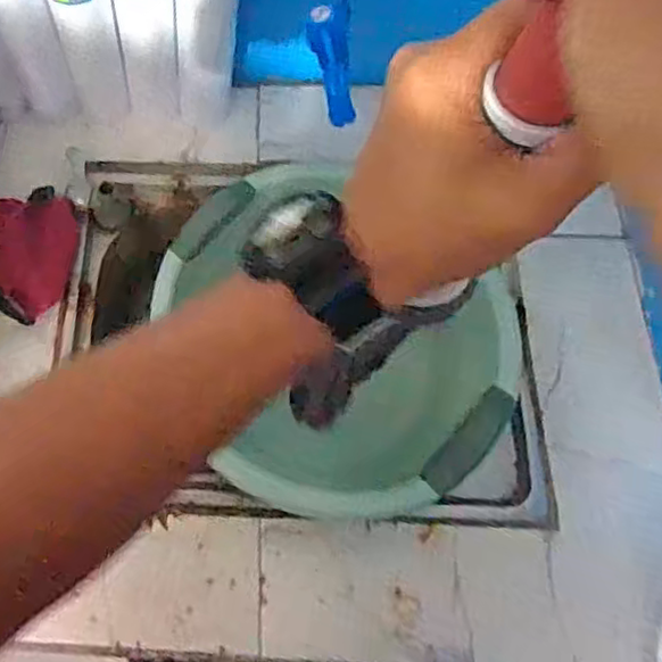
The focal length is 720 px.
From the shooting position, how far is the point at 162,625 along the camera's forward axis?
698 mm

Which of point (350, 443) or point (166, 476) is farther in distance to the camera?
point (350, 443)

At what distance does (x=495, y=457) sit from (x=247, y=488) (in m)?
0.23

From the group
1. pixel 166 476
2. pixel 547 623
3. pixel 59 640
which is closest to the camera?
pixel 166 476

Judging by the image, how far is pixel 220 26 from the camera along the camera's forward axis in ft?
2.18

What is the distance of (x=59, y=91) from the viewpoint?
748mm

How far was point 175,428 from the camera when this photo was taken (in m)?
0.31

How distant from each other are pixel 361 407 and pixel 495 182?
1.644 feet

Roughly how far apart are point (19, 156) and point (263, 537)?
1.502ft

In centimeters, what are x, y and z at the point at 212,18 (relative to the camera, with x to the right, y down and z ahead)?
(-10.9, -29.5, 63.9)

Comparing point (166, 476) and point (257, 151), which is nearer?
point (166, 476)

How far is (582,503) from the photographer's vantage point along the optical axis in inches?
30.35

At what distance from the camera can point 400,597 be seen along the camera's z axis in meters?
0.73

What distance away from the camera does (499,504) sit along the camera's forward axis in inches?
30.26

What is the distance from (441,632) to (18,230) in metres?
0.55

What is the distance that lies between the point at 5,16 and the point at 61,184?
200 mm

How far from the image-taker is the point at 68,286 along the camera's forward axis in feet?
2.45

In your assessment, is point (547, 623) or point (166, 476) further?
point (547, 623)

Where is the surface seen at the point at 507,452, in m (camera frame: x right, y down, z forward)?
(0.158, 0.105, 0.774)

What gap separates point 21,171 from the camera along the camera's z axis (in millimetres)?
724

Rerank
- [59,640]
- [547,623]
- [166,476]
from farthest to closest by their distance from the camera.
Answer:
[547,623] > [59,640] > [166,476]

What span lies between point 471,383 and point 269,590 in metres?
0.27

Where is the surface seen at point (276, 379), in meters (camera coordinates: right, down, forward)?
(-0.025, 0.019, 0.320)
